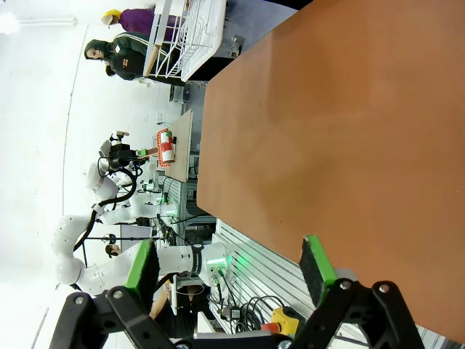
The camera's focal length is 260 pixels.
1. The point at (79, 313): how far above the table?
0.370 m
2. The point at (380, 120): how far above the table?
0.000 m
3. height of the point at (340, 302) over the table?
0.264 m
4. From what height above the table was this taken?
0.347 m
